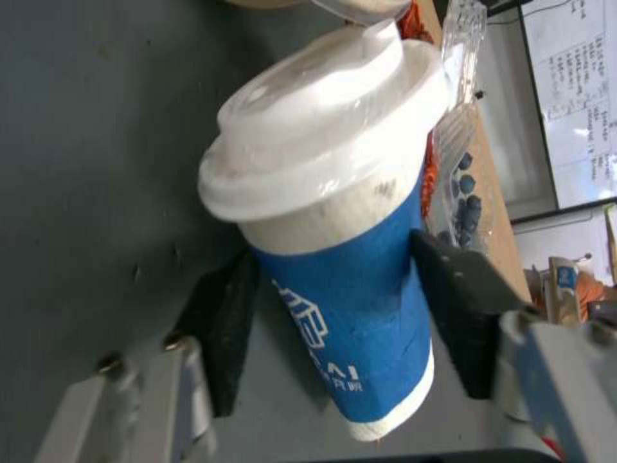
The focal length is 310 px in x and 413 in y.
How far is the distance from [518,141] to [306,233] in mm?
3104

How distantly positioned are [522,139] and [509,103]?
283 millimetres

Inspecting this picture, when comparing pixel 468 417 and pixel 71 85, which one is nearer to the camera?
pixel 71 85

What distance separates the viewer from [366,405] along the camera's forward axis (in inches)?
5.70

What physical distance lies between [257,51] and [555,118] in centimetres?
272.6

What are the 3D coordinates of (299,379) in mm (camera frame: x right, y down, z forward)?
(-4, 53, 150)

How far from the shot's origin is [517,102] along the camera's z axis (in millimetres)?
2432

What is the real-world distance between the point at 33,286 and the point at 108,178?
0.031 meters

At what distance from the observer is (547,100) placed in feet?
6.968

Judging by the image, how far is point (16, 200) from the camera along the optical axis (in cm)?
8.1

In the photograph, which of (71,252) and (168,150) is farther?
(168,150)

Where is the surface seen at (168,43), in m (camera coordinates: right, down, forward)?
(-0.056, -0.057, 0.125)

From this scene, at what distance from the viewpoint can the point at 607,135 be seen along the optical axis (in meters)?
2.115

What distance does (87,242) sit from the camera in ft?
0.305

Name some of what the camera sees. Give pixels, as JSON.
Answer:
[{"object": "white lid", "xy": [322, 121]}, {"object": "blue paper cup", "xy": [347, 257]}]

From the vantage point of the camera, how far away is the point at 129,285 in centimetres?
10.2

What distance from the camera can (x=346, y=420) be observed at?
0.158m

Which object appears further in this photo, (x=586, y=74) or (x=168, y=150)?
(x=586, y=74)
